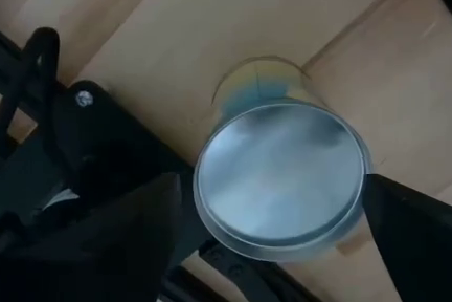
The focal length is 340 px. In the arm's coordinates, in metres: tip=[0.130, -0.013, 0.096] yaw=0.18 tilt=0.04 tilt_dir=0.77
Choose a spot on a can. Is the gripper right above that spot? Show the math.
Can: pixel (281, 169)
Where the gripper would land: (270, 161)
Gap right in the picture ≈ 0.004 m
Gap up in the picture ≈ -0.004 m
Picture right, in the arm's axes = (cos(yaw), sin(yaw)) = (cos(0.18), sin(0.18)) = (0.984, 0.179)
Picture up, in the arm's axes = (-sin(yaw), cos(yaw)) = (-0.179, 0.984)
Move = gap right × picture right + gap up × picture up = 0.004 × (0.984, 0.179) + (-0.004) × (-0.179, 0.984) = (0.005, -0.003) m
Target = tip + move = (0.130, -0.013) + (0.005, -0.003) = (0.135, -0.016) m
Distance to move = √(0.005² + (-0.003)²) = 0.006 m
Lined up (within 0.02 m)? 0.006 < 0.02, so yes
